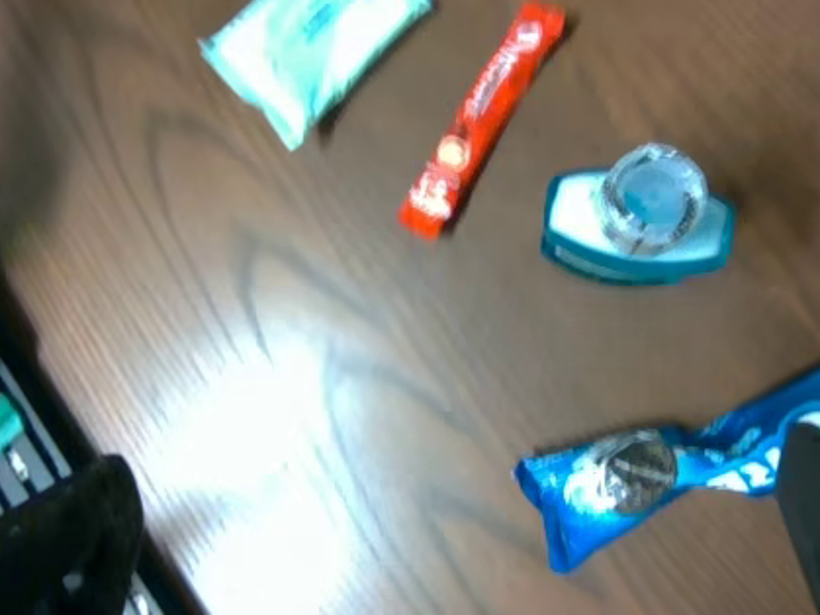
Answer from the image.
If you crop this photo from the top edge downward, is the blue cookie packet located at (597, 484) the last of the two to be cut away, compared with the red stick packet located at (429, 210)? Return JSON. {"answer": "yes"}
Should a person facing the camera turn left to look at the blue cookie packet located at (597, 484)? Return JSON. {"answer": "yes"}
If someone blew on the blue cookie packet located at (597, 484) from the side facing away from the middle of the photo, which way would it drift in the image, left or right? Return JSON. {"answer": "left"}
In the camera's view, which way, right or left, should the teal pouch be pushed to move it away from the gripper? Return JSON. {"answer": "left"}
